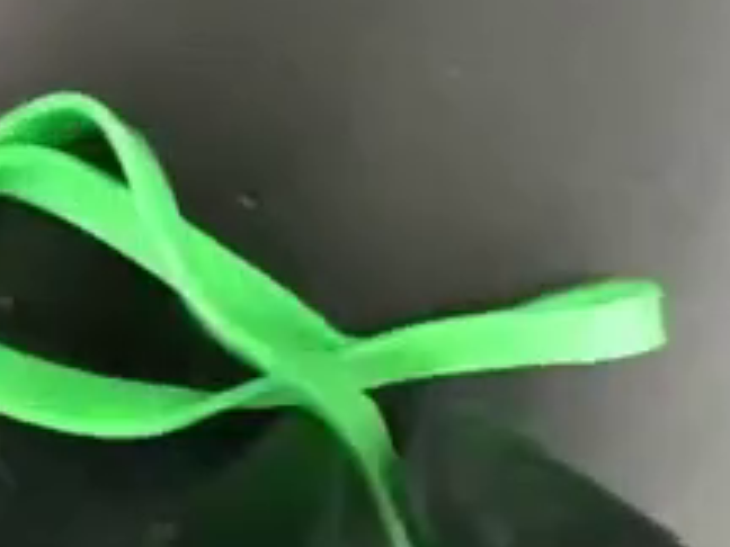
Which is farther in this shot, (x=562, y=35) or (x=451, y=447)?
(x=562, y=35)

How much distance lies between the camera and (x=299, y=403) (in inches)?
4.08

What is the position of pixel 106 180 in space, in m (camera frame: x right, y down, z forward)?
(-0.024, -0.009, 0.099)

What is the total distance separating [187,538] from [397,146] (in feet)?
0.169

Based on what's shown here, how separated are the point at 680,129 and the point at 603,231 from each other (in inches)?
0.55

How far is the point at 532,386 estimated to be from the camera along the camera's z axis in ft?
0.393

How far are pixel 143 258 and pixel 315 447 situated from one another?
2.3 cm

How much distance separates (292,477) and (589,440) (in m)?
0.045

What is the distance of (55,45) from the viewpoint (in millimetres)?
101

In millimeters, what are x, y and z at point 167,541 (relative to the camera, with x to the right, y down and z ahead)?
(-14, 18, 74)

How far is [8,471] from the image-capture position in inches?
4.07

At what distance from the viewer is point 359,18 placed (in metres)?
0.110

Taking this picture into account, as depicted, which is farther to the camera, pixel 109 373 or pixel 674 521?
pixel 674 521

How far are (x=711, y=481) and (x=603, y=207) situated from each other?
0.112 ft

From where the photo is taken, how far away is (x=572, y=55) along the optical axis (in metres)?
0.117

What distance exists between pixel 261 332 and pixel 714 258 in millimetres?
54

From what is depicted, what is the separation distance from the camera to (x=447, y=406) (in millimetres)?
117

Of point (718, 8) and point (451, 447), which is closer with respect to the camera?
point (451, 447)

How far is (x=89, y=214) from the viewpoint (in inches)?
3.86

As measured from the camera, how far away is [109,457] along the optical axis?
0.345ft

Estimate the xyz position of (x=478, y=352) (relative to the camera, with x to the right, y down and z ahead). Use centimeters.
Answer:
(1.1, 0.8, 11.2)
